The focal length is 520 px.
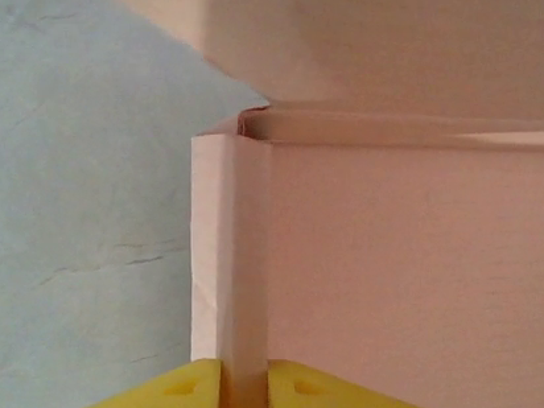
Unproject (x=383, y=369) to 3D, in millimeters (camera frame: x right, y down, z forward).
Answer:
(30, 44, 143)

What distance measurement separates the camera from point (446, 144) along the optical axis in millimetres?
145

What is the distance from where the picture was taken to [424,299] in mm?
146

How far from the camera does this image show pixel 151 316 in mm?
142

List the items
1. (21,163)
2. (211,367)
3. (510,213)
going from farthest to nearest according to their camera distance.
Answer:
(510,213), (21,163), (211,367)

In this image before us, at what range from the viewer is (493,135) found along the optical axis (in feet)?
0.490

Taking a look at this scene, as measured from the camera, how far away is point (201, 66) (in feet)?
0.462

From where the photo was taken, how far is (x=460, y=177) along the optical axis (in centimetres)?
14.9

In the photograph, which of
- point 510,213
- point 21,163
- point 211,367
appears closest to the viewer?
point 211,367

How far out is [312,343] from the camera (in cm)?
13.5

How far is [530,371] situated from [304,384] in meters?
0.108

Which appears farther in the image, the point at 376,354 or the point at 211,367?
the point at 376,354

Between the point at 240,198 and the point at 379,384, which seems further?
the point at 379,384

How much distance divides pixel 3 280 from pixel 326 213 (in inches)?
3.30

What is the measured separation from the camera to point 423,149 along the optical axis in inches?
5.68

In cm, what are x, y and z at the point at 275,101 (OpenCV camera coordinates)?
(0.1, -2.8, 14.2)

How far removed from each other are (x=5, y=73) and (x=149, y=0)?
4.1 cm

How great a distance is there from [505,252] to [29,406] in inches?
5.44

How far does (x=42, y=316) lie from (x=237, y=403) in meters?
0.071

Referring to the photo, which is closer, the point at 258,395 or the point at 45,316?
the point at 258,395

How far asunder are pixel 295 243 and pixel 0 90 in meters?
0.082

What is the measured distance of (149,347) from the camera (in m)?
0.142

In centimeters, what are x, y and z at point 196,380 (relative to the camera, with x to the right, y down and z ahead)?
(-1.2, 2.8, 8.1)
